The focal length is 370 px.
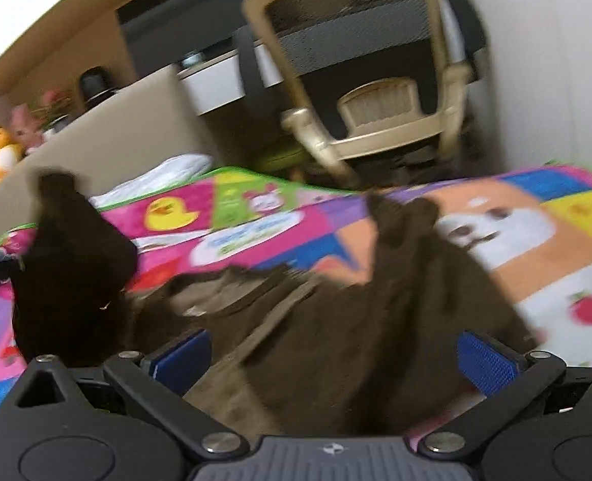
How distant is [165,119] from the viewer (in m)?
1.255

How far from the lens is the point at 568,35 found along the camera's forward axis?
414 millimetres

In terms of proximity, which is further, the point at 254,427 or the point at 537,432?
the point at 254,427

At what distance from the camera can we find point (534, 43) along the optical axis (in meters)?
0.531

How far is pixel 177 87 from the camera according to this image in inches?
48.23

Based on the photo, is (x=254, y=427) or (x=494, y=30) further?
(x=494, y=30)

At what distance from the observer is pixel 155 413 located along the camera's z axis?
6.5cm

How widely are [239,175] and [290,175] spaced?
0.588 metres

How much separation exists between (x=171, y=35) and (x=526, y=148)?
147.5cm

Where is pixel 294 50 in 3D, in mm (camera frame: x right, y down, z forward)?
(-12, -468, 856)

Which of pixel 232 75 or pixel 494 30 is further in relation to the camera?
pixel 232 75

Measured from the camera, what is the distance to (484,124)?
970 millimetres

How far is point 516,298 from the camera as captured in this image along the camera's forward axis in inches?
8.77

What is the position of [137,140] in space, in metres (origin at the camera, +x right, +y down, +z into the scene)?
(-0.593, -0.365, 1.289)

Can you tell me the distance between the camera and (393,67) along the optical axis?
85.2 cm

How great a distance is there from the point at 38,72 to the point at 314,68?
1.769m

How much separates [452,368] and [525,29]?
2.267 feet
